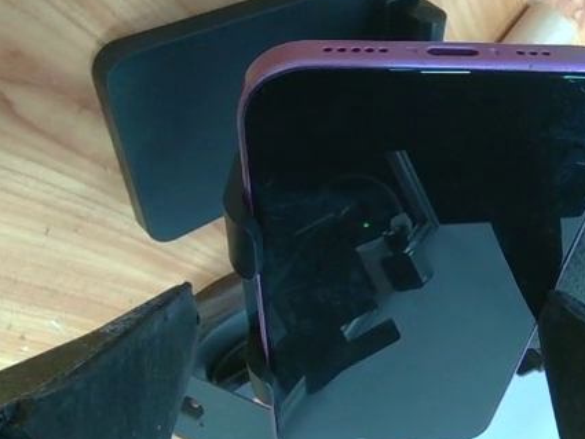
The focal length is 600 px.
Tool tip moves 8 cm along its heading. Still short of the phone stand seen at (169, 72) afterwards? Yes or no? No.
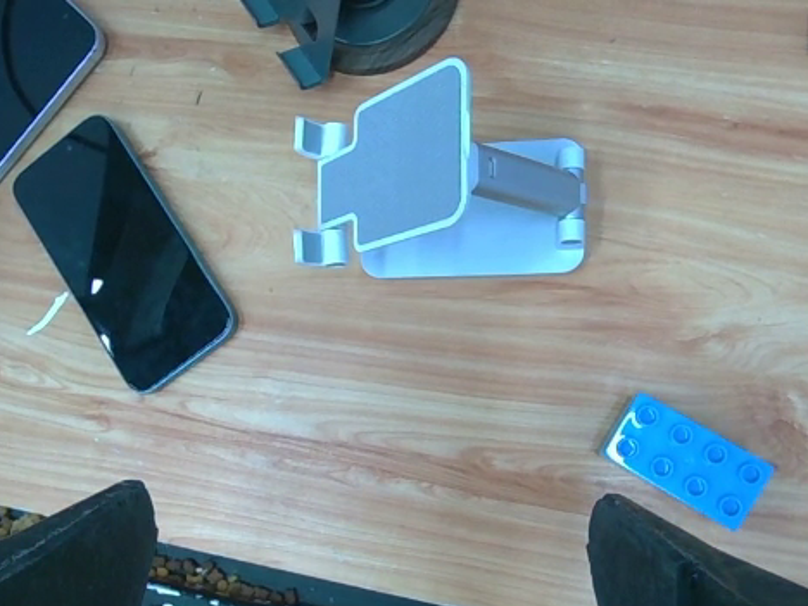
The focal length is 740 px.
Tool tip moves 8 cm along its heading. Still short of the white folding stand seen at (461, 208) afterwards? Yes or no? Yes.
